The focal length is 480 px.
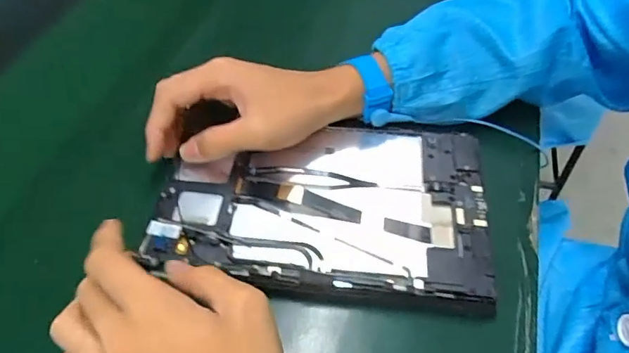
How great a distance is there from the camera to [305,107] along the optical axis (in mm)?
370

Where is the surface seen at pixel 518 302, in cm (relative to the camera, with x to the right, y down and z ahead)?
(13.8, 8.5, 32.2)

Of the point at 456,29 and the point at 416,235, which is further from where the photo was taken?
the point at 456,29

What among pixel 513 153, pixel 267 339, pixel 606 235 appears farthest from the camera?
pixel 606 235

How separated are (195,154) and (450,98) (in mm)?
215

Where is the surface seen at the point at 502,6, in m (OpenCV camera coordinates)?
(0.164, -0.148, 0.416)

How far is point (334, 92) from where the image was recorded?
38.1 centimetres

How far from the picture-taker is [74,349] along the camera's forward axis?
0.26 metres

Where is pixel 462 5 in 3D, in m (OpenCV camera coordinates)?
(0.130, -0.150, 0.419)

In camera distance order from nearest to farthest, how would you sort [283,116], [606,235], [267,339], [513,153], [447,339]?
1. [267,339]
2. [447,339]
3. [283,116]
4. [513,153]
5. [606,235]

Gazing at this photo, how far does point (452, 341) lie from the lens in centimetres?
31.1

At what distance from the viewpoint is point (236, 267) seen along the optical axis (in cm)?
32.1

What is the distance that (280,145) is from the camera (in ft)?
1.20

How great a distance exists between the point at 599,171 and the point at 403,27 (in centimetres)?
123.3

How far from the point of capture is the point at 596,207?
1.37m

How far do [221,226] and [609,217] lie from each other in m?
1.36

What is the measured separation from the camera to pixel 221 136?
1.170ft

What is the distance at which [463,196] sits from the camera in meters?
0.36

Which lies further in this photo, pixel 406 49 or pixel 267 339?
pixel 406 49

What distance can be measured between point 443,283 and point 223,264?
0.481 feet

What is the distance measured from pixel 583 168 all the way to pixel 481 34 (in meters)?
1.20

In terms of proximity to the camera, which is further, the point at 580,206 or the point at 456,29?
the point at 580,206

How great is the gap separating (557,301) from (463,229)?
6.02 inches
